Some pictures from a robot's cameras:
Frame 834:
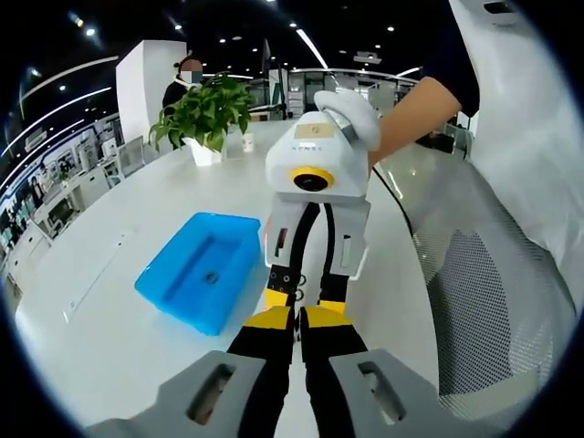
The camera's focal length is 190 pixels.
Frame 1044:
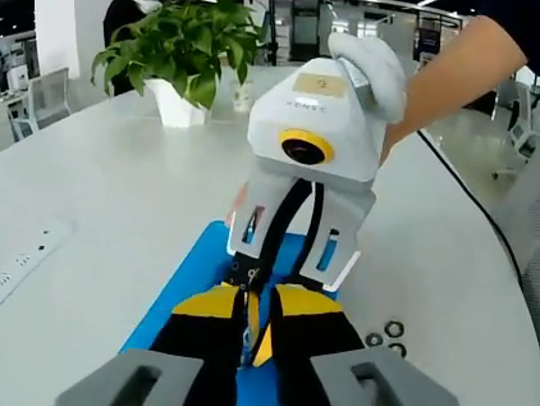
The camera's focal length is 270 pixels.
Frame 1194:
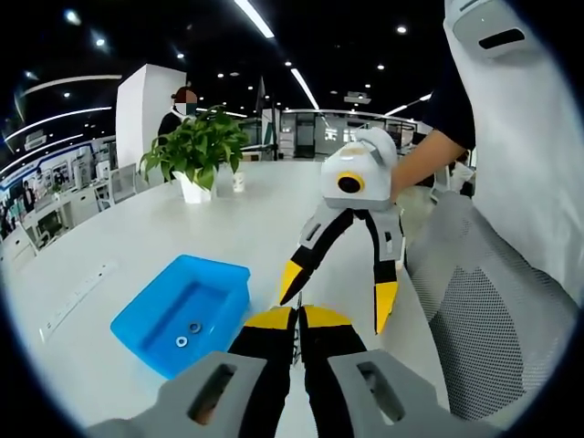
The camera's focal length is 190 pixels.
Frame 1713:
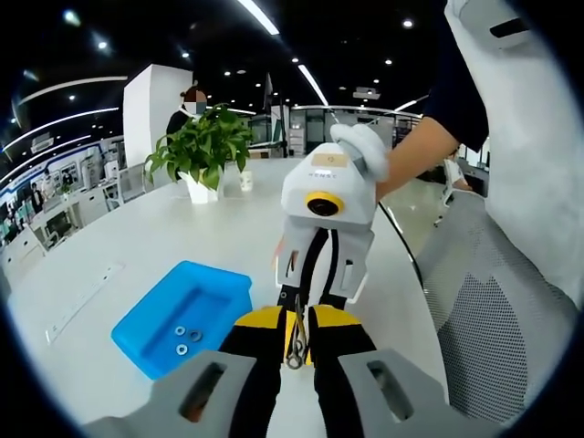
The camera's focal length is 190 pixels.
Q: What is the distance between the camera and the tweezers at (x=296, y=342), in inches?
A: 5.7
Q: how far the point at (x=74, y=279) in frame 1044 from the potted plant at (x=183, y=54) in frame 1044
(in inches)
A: 18.0
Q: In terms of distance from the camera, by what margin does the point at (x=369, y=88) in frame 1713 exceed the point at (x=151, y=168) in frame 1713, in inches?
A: 142.0
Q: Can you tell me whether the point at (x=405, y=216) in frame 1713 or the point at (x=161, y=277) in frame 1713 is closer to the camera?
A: point at (x=161, y=277) in frame 1713
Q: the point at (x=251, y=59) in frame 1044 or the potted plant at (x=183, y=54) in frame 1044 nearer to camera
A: potted plant at (x=183, y=54) in frame 1044
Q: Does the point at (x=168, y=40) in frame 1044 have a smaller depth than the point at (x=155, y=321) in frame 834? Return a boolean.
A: false
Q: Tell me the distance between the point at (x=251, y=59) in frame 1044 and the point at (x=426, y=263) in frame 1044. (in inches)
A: 21.7
